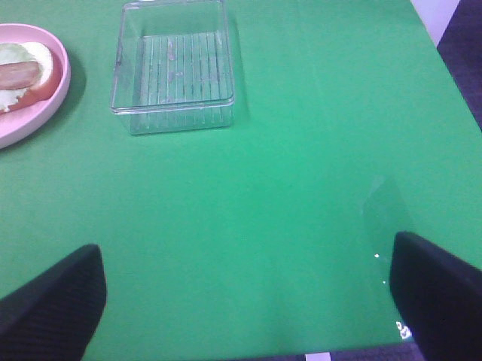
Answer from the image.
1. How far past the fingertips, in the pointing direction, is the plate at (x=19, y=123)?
I'd say 326 millimeters.
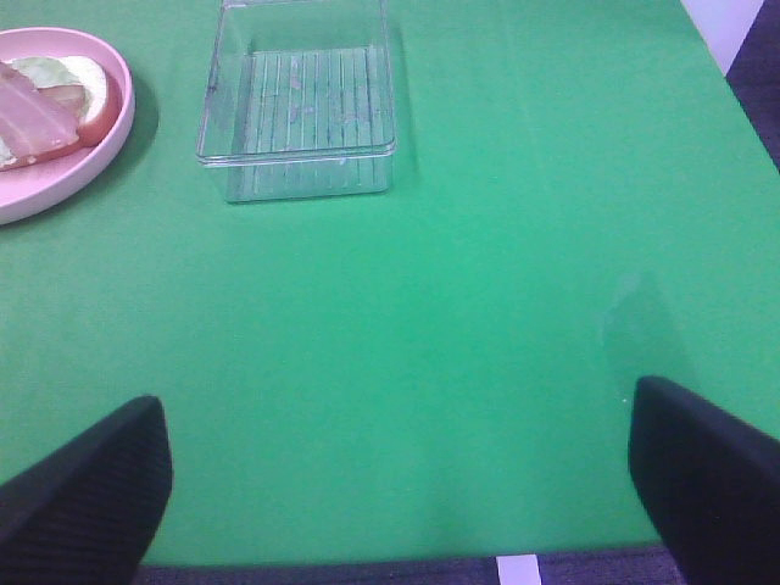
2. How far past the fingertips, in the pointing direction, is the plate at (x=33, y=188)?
I'd say 334 millimeters.
